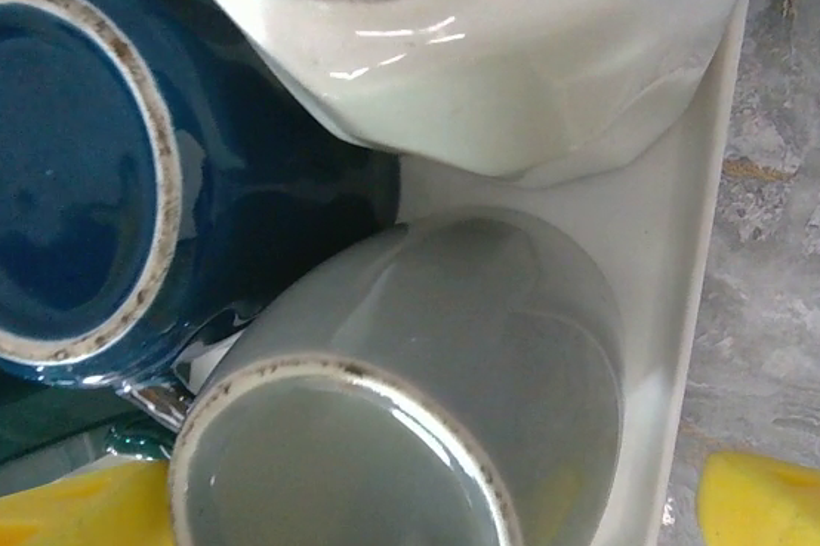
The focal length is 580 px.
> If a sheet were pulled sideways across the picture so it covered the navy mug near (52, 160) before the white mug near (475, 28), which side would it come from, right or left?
left
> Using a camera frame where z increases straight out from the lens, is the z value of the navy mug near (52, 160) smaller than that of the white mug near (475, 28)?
no
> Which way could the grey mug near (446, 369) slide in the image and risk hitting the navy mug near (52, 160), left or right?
left
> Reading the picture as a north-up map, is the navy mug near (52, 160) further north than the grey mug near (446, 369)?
yes
